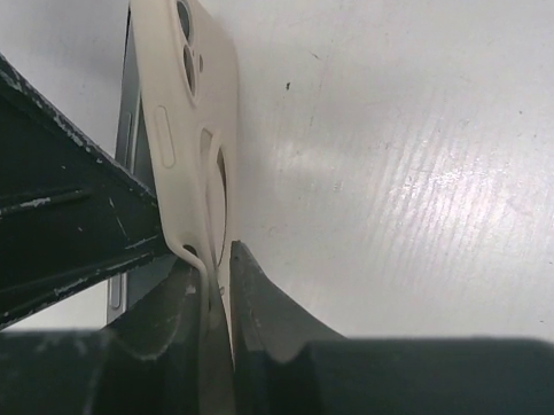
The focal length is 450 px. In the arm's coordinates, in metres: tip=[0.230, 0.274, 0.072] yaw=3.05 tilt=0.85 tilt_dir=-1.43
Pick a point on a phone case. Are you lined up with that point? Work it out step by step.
Phone case: pixel (193, 115)
Spot straight below the gripper: (253, 223)
Gap right in the image ~ -0.003 m
Gap up in the image ~ 0.041 m
Image right, in the arm's axes = (cos(yaw), sin(yaw)) = (cos(3.05), sin(3.05)) = (-0.996, 0.091)
Image up, in the arm's axes = (-sin(yaw), cos(yaw)) = (-0.091, -0.996)
Move = gap right * image right + gap up * image up = -0.003 * (-0.996, 0.091) + 0.041 * (-0.091, -0.996) = (-0.001, -0.041) m
Target = tip + move = (0.230, 0.274) + (-0.001, -0.041) = (0.229, 0.233) m
Length of the move = sqrt((-0.001)**2 + (-0.041)**2) = 0.041 m
Lined up (within 0.02 m)? 0.041 >= 0.02, so no
